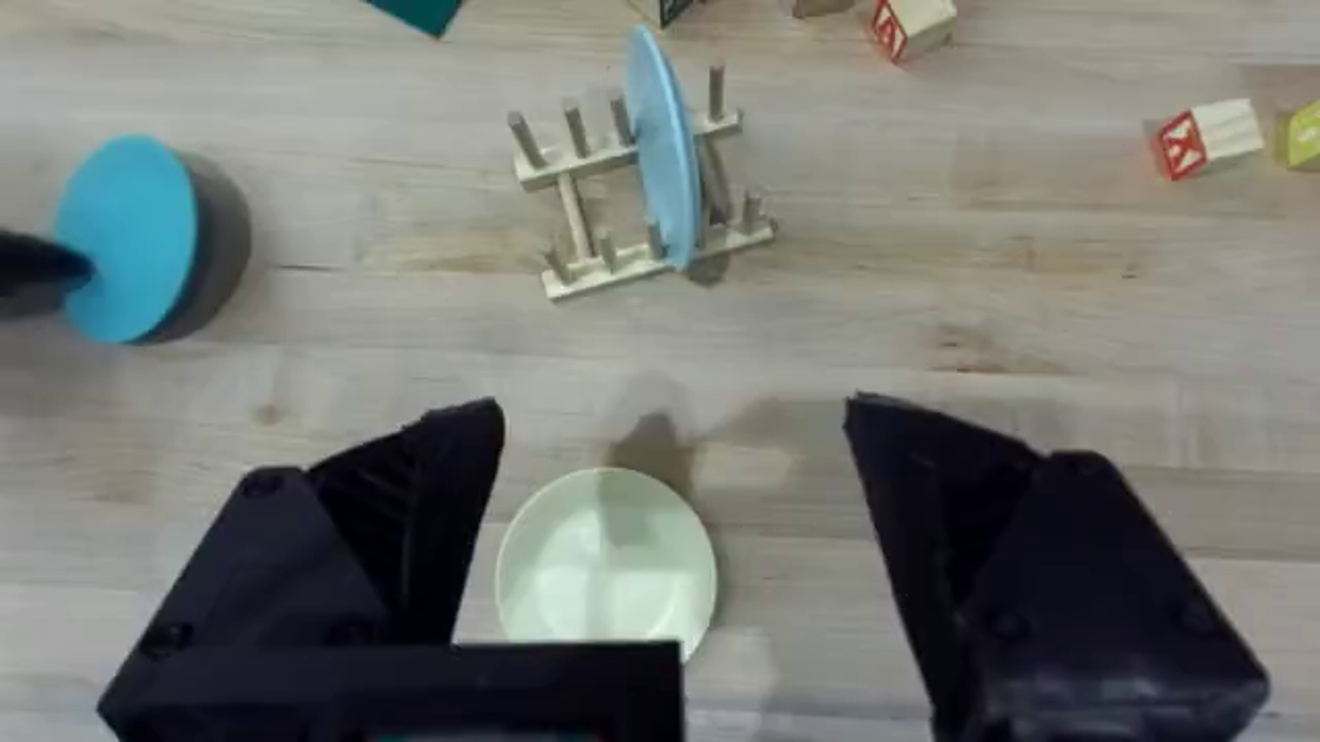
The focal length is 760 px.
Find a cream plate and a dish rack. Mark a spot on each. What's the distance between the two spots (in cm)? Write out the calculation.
Cream plate: at (609, 565), depth ≈ 39.3 cm
Dish rack: at (628, 176), depth ≈ 42.7 cm
Difference across the image ≈ 21.2 cm
Depth difference = 42.7 − 39.3 = 3.4 cm
Distance = √(difference across the image² + depth difference²) = √(21.2² + 3.4²) = 21.5 cm
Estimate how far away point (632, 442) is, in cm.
40.6
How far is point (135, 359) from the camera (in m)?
0.424
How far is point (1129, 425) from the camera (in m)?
0.398
